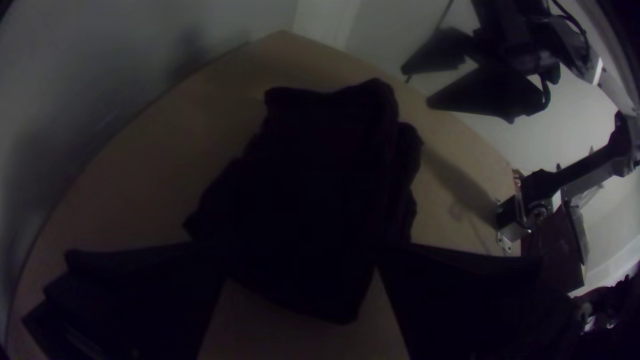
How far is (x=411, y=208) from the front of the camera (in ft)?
0.939

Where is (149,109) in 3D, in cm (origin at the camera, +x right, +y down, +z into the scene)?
(-25.0, -12.1, 29.8)

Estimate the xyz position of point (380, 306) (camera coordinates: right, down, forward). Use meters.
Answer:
(0.087, 0.139, 0.226)

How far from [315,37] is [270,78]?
0.871 metres

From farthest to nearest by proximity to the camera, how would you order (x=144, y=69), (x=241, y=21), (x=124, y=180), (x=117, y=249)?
(x=241, y=21) → (x=144, y=69) → (x=124, y=180) → (x=117, y=249)

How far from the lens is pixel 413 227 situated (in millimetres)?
287

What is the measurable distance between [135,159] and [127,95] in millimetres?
211

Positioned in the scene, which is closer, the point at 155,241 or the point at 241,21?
the point at 155,241

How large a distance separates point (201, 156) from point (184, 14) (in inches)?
14.05

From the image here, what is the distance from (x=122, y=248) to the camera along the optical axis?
19.6cm

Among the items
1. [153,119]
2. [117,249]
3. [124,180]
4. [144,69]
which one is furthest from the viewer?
[144,69]

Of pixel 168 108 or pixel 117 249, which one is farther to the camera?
pixel 168 108

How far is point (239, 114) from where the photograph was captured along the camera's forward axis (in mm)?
325

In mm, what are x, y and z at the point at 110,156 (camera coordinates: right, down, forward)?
(-281, -41, 245)

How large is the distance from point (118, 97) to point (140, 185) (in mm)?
248

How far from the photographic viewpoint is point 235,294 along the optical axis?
0.676ft

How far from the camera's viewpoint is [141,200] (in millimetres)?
229

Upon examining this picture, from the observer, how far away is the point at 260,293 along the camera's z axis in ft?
0.665

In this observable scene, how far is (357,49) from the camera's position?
3.517 feet

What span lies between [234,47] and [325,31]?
73.6 cm

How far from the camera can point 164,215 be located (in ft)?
0.750

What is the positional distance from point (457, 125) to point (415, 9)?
0.747 m

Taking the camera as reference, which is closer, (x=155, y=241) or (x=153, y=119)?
(x=155, y=241)
